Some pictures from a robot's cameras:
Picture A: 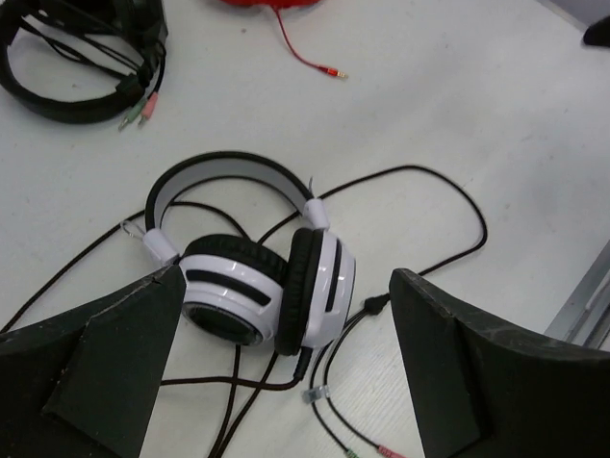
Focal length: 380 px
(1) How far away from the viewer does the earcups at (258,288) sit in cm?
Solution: about 25.5cm
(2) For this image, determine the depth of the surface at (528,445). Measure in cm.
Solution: about 6.4cm
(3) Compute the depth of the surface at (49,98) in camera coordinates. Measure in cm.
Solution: about 39.7cm
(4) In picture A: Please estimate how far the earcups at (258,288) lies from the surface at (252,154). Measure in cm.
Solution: about 16.0cm
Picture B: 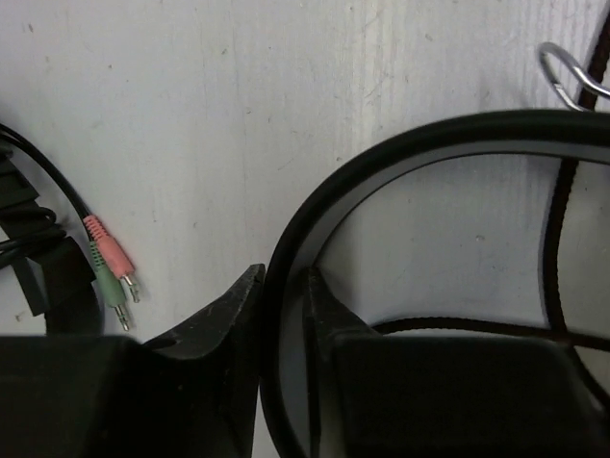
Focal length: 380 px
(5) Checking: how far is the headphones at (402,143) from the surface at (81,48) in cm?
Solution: about 14.7cm
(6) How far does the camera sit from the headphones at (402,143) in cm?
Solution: about 11.3cm
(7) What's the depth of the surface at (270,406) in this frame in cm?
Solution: about 13.8cm
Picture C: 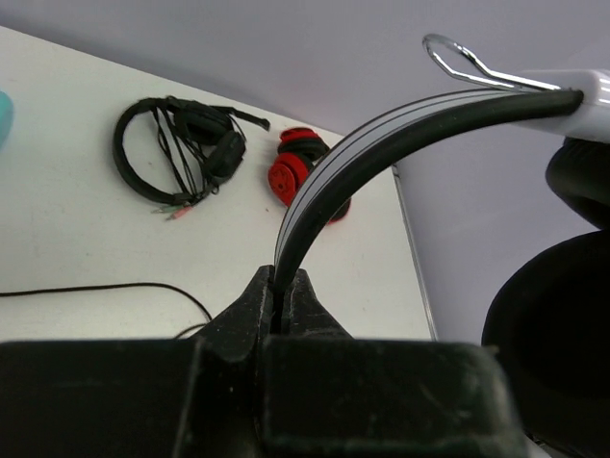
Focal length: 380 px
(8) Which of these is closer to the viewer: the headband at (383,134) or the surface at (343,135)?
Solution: the headband at (383,134)
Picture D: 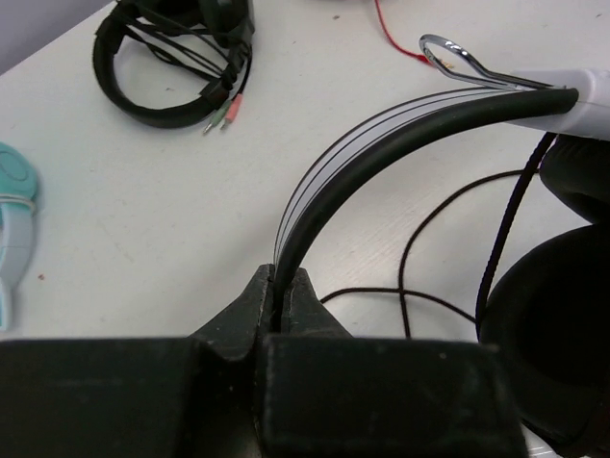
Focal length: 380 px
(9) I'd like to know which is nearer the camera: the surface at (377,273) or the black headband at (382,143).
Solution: the black headband at (382,143)
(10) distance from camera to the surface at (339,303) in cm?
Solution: about 33.7cm
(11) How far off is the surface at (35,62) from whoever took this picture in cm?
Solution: about 46.2cm
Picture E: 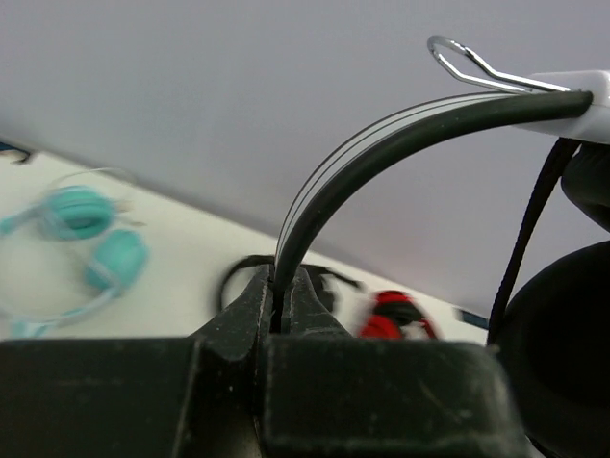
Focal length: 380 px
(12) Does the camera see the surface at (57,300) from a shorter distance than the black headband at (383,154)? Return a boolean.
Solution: false
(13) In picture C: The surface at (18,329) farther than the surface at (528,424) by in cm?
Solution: about 25.7cm
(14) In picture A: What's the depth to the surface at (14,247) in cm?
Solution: about 33.5cm
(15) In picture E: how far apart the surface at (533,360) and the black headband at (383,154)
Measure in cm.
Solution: about 11.9cm
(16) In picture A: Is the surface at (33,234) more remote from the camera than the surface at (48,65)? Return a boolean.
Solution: false
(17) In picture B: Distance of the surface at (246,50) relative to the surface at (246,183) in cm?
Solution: about 5.1cm
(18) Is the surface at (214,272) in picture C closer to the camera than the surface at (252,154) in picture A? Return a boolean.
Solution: false
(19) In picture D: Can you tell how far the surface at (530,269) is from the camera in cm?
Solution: about 16.8cm
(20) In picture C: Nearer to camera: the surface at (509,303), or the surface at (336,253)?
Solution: the surface at (509,303)
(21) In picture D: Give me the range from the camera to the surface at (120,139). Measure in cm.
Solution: about 41.5cm
